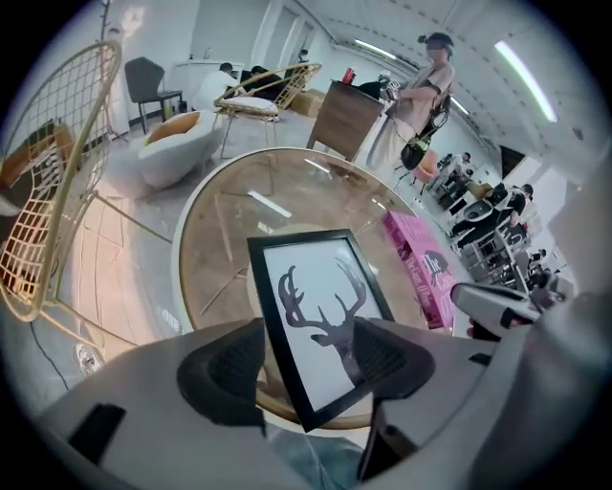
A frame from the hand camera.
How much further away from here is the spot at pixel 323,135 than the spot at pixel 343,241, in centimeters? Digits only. 89.2
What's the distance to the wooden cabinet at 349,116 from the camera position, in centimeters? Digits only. 91.0
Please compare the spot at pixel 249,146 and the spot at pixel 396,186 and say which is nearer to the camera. spot at pixel 249,146
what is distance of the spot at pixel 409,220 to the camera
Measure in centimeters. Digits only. 29.7
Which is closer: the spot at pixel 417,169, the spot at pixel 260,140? spot at pixel 260,140
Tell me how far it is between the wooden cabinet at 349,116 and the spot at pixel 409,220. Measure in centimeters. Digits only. 117.3
